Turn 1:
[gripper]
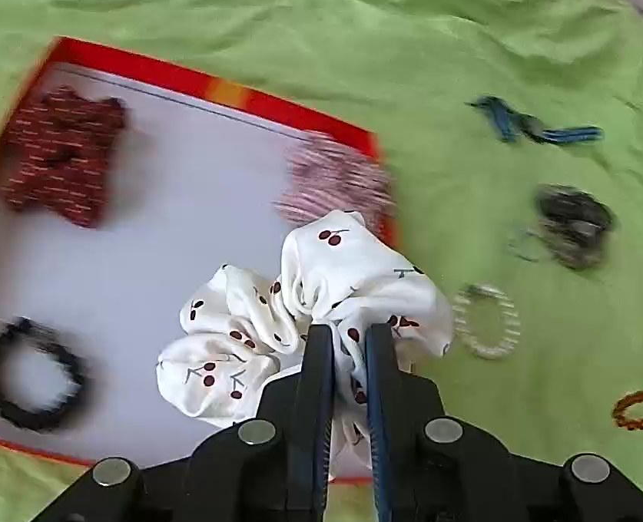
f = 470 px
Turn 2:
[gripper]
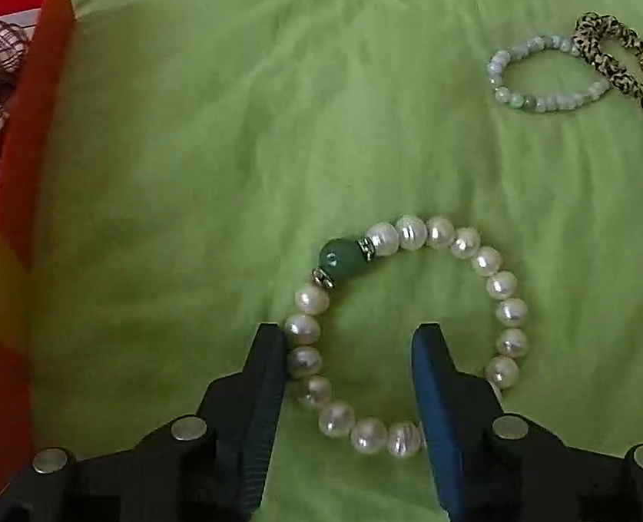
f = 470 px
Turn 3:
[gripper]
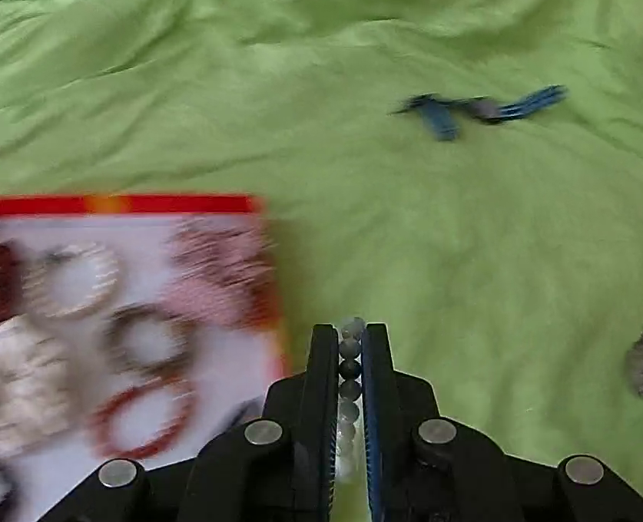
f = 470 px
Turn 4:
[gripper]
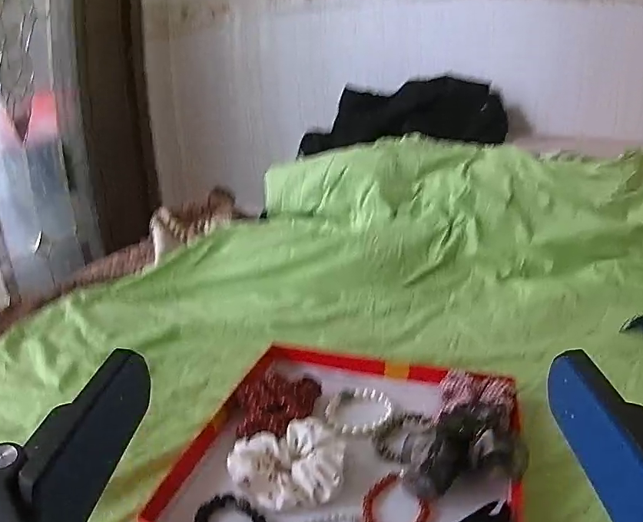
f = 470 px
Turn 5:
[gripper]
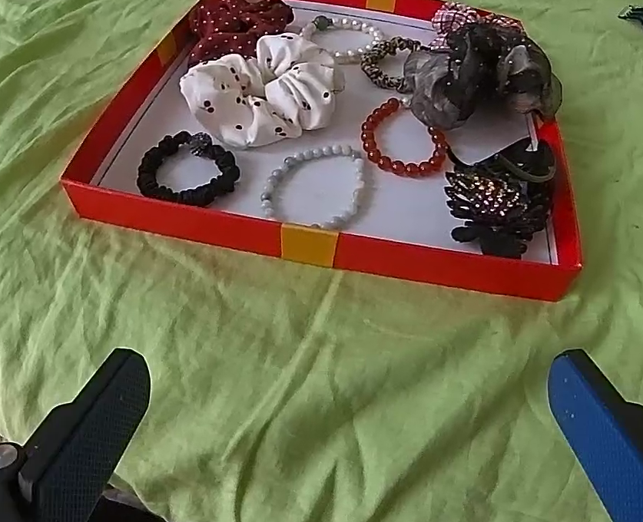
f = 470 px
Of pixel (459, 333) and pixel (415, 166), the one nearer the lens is pixel (459, 333).
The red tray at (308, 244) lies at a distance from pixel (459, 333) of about 7.8 cm.
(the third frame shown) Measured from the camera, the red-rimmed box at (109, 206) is 35.2 cm away.
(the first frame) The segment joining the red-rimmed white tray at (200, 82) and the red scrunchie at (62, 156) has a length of 12.9 cm.
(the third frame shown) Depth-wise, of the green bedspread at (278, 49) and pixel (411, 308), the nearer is pixel (411, 308).
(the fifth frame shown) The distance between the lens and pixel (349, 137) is 27.3 cm.
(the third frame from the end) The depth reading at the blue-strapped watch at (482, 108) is 51.4 cm.
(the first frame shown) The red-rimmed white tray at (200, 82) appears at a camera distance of 32.3 cm.
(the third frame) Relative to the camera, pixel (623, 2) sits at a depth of 48.6 cm.
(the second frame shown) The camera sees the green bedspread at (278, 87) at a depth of 14.5 cm.
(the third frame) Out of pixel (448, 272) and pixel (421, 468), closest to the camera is pixel (421, 468).
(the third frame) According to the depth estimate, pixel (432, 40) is 52.5 cm from the camera.
